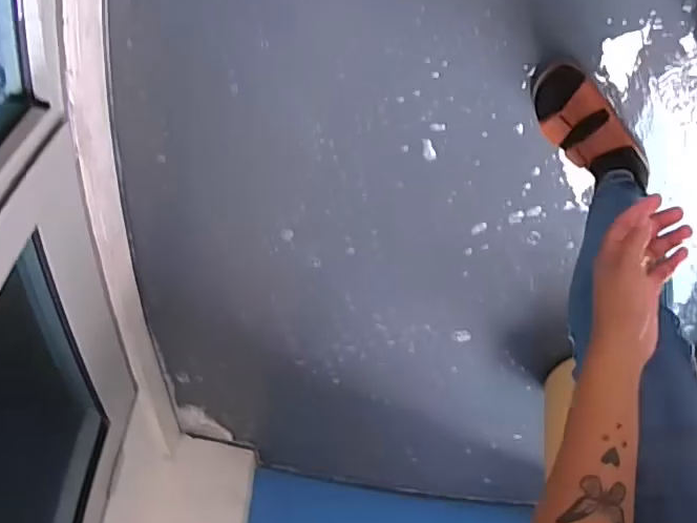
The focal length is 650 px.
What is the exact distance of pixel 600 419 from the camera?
0.429m

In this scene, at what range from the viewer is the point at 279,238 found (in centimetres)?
113.0

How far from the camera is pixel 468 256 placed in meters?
1.083

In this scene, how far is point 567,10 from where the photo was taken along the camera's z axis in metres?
0.740

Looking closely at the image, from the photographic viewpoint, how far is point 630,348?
1.465ft

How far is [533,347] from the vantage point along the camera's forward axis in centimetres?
125.6

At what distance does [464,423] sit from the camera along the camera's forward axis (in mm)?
1483

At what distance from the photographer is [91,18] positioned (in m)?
0.835
